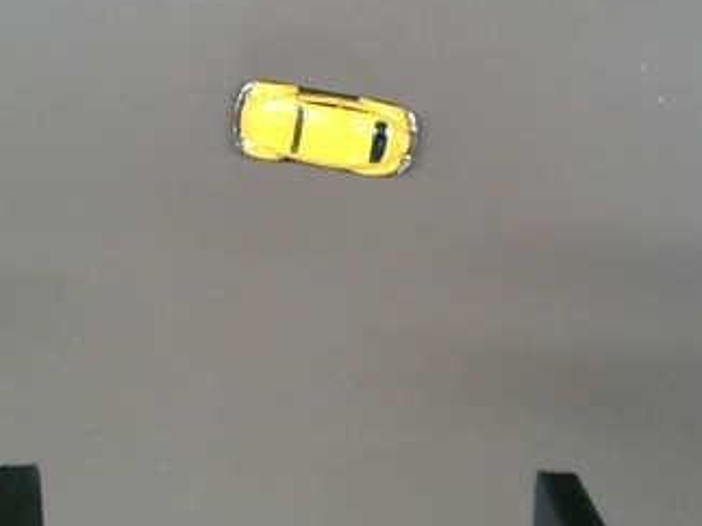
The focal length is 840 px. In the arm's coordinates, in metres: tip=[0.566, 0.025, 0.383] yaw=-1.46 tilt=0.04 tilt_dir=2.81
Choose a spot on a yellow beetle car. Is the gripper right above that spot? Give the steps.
Yellow beetle car: at (337, 131)
Spot straight below the gripper: (338, 187)
Offset right in the picture: about 0.001 m
Offset up in the picture: about 0.039 m
Picture right, in the arm's axes = (cos(yaw), sin(yaw)) = (cos(-1.46), sin(-1.46)) = (0.111, -0.994)
Picture up, in the arm's axes = (-sin(yaw), cos(yaw)) = (0.994, 0.111)
Move = offset right * picture right + offset up * picture up = 0.001 * (0.111, -0.994) + 0.039 * (0.994, 0.111) = (0.039, 0.003) m
Goal = tip + move = (0.566, 0.025) + (0.039, 0.003) = (0.605, 0.028) m
Length of the move = sqrt(0.039^2 + 0.003^2) = 0.039 m
Lined up (within 0.02 m)? 0.039 >= 0.02, so no
